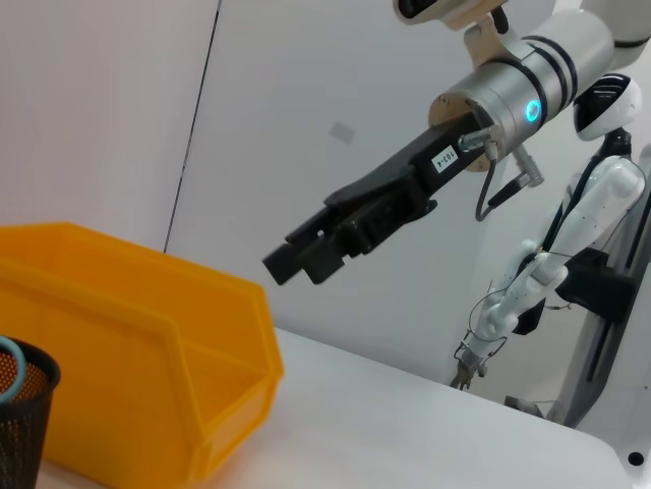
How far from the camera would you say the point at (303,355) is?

The distance between the lens and the point at (303,355) is 72.3 centimeters.

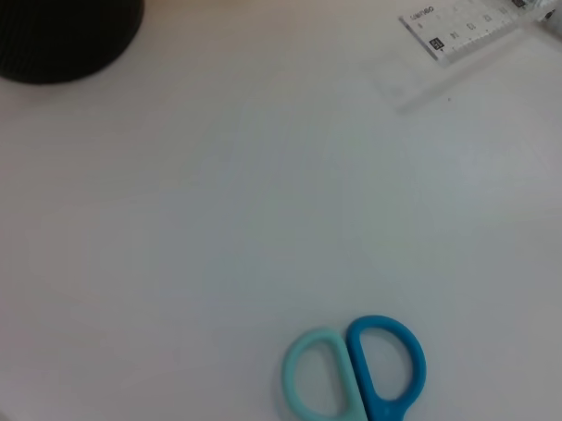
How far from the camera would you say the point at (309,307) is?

The distance between the lens and the point at (309,307) is 21.4 centimeters.

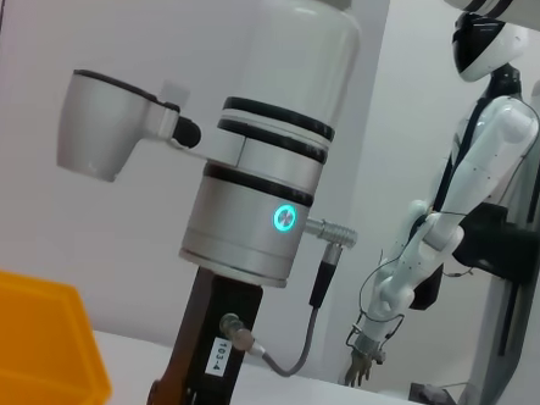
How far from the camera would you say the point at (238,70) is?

The distance between the lens and the point at (238,70) is 78.2 centimeters.

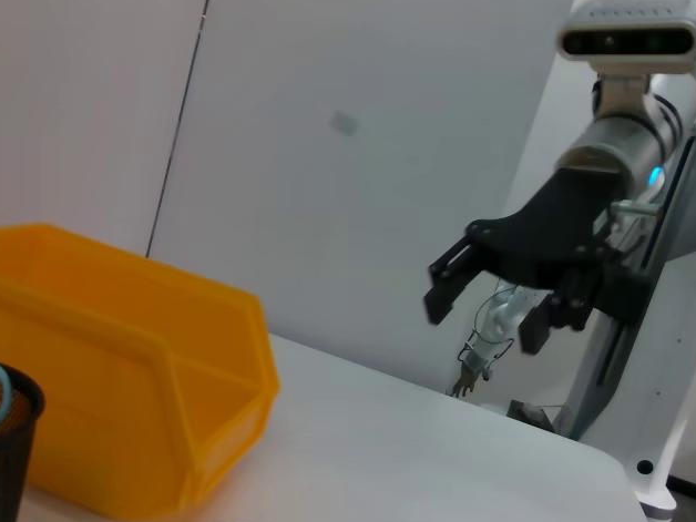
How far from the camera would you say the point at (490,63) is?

The distance between the lens and the point at (490,63) is 75.7 centimeters.

